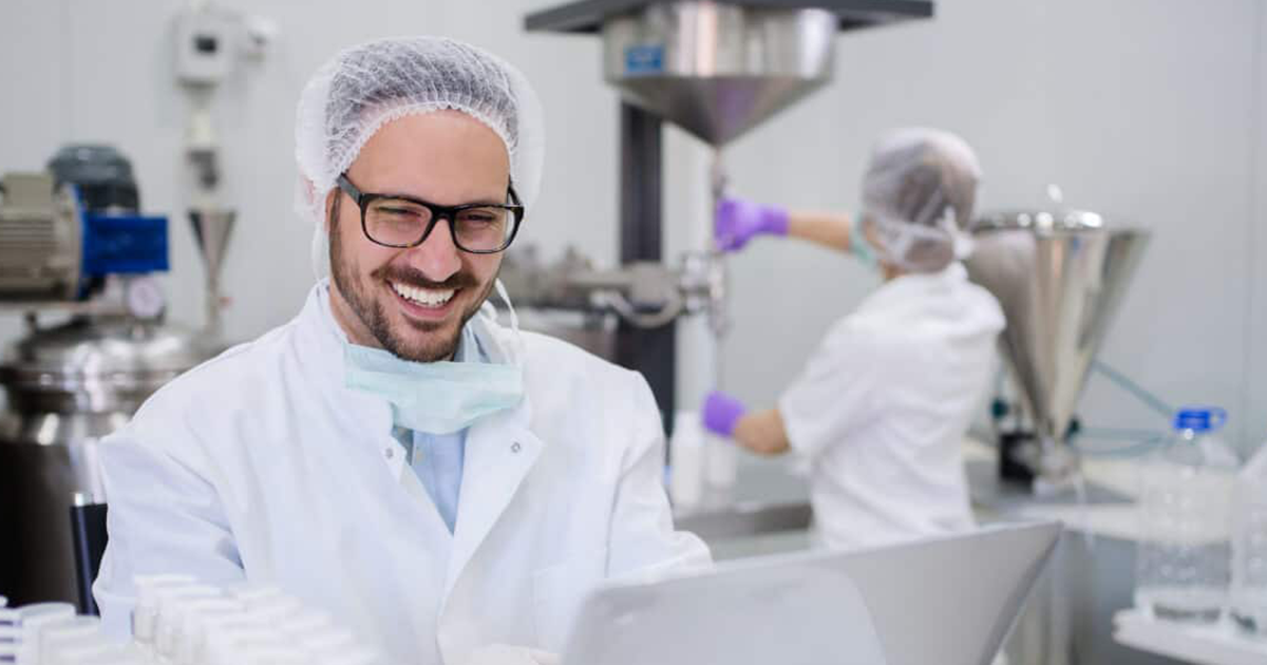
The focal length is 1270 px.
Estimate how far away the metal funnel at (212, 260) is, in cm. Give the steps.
Edges: (212, 206), (212, 334)
Actual span ~ 22.9 cm
Span in the image = 334 - 206 = 128 px
Depth = focal length * actual span / span in the image = 1270 * 22.9 / 128 = 227.2 cm
